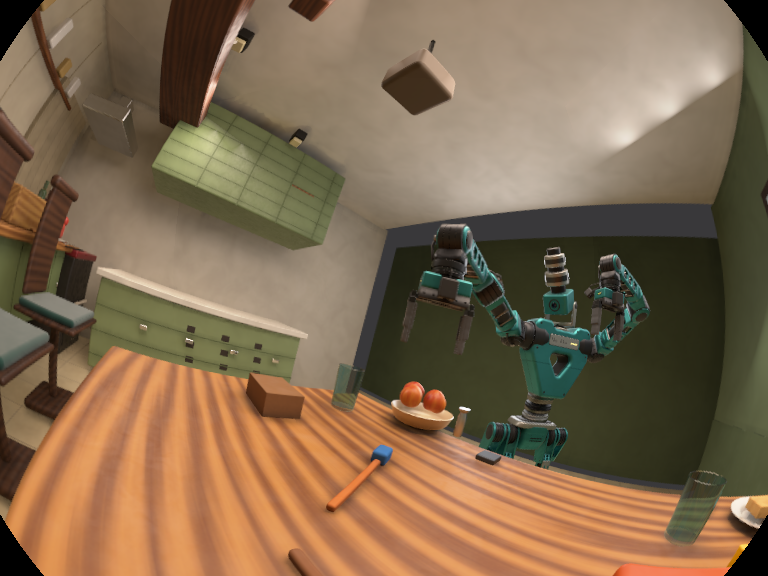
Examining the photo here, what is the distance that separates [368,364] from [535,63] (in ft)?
16.904

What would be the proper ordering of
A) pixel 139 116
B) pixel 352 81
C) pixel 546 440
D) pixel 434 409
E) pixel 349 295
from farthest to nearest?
pixel 349 295, pixel 139 116, pixel 352 81, pixel 546 440, pixel 434 409

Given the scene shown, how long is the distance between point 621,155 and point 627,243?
1577 mm

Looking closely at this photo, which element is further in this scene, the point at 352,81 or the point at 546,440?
the point at 352,81

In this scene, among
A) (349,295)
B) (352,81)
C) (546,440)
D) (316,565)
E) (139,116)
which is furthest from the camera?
(349,295)

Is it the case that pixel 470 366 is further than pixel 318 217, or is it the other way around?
pixel 470 366

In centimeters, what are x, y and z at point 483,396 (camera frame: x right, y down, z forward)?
(137.7, 150.2, 333.9)

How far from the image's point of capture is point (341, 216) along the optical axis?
4.123m

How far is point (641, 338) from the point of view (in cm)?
205.3

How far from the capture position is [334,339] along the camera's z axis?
412.9cm

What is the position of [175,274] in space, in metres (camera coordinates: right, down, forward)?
(-2.476, -0.160, 2.520)

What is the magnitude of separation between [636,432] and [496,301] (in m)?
3.112

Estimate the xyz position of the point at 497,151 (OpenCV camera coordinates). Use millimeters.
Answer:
(1047, -1259, 2107)

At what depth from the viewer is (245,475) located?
249 mm

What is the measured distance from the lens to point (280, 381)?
0.577 m

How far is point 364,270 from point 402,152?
7.560 feet

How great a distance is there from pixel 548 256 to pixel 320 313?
3.469 m

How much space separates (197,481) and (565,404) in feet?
11.636

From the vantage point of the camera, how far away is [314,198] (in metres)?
2.793

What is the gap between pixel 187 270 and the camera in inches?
103.30

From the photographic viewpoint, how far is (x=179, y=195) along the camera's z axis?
2195 mm

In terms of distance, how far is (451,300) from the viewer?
46.7cm

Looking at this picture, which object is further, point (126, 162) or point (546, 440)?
point (126, 162)
